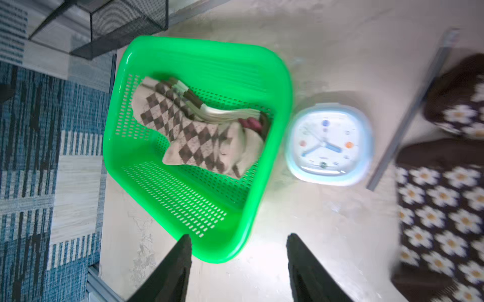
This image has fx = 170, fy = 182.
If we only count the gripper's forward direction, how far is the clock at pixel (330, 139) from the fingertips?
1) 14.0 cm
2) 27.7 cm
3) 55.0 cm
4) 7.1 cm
1) 14.0 cm

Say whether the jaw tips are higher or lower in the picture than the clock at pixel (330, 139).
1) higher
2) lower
2) lower

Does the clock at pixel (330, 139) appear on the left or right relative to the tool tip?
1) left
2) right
2) right

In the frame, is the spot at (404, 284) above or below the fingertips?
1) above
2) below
2) below

